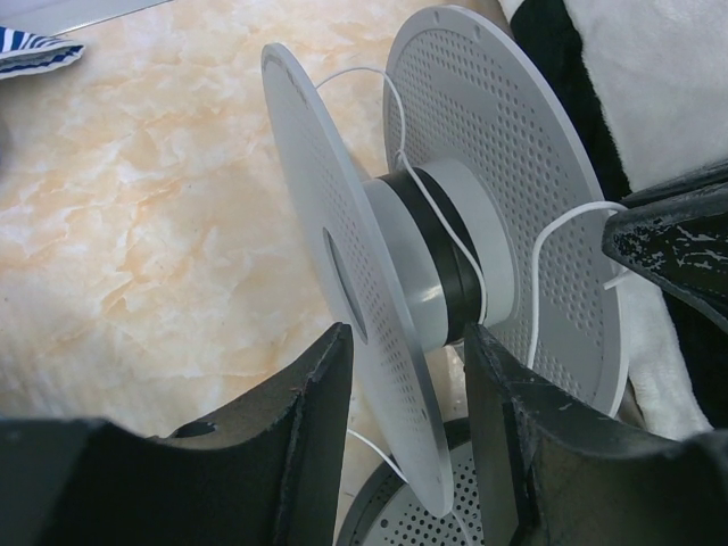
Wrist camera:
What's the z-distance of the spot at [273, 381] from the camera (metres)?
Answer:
0.101 metres
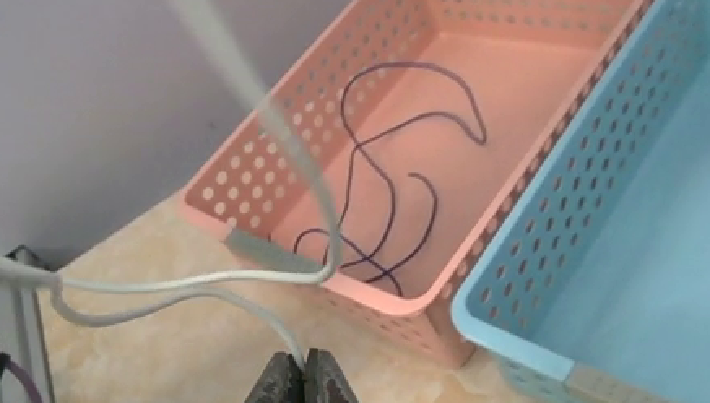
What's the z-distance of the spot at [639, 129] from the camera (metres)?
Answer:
0.432 metres
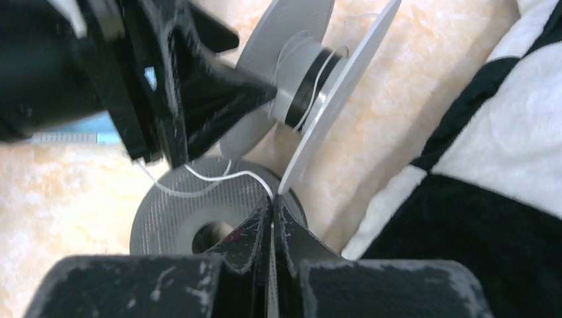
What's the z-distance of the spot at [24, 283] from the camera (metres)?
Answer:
0.402 metres
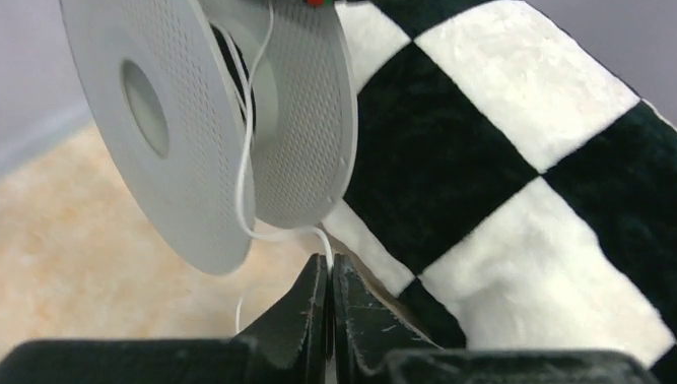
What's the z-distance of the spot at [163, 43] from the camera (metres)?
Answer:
0.184 metres
